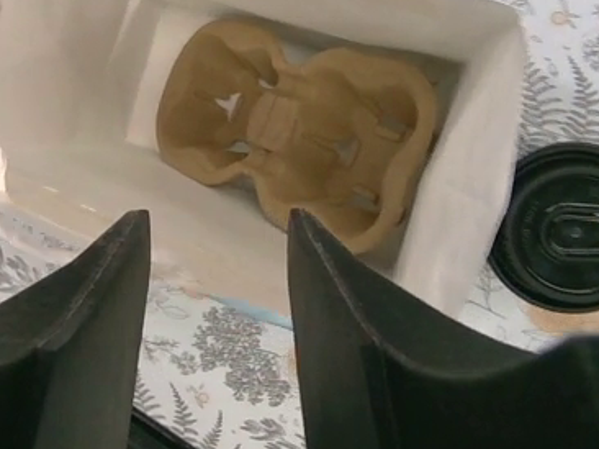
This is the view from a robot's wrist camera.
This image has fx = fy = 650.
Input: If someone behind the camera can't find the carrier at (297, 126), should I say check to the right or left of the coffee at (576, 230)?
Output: left
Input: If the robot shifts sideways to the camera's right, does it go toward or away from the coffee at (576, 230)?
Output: toward
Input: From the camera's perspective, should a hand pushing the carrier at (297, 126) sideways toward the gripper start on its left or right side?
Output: right
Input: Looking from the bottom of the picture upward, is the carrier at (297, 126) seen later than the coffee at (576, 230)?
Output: yes
